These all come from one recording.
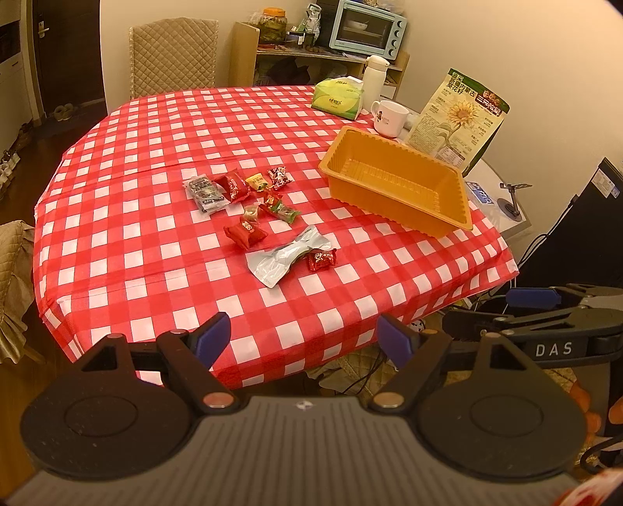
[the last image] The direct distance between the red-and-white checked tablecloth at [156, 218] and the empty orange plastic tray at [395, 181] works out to 48 centimeters.
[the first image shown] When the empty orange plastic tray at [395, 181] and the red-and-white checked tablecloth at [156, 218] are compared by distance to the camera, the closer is the red-and-white checked tablecloth.
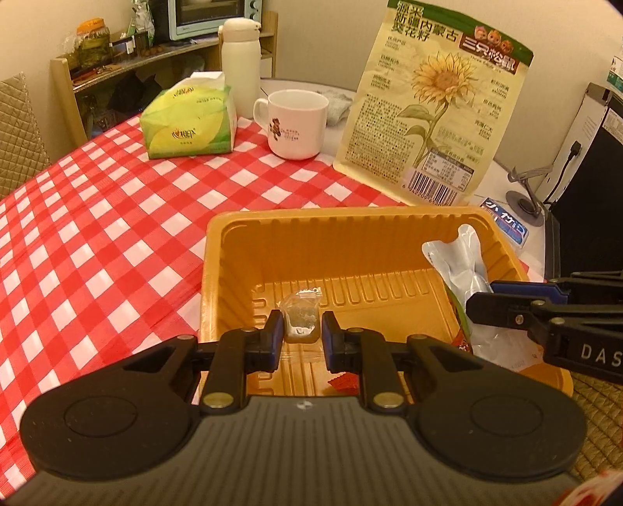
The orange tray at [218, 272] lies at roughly 20 centimeters from the camera.
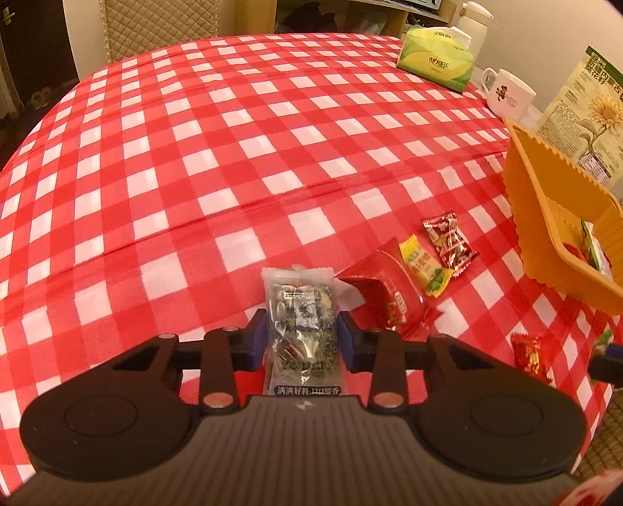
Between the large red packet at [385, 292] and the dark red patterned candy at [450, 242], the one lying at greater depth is the dark red patterned candy.
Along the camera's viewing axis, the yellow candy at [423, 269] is 20 centimeters out.
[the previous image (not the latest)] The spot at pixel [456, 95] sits 28 centimeters from the camera.
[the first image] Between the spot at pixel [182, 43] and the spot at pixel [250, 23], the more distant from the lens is the spot at pixel [250, 23].
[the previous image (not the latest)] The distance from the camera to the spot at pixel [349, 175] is 40 centimeters.
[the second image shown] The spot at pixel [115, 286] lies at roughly 25 centimeters from the camera.
